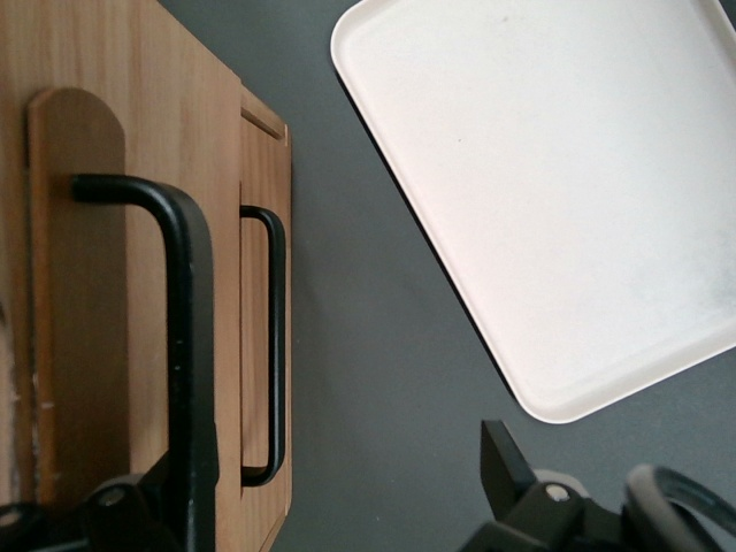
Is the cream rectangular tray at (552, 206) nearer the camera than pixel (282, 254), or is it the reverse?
pixel (282, 254)

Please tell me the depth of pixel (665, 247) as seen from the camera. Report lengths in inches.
13.8

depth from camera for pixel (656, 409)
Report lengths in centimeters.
36.0

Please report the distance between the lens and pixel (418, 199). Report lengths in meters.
0.368

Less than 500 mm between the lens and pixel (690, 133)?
Yes

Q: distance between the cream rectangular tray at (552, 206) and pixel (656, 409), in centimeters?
18.8

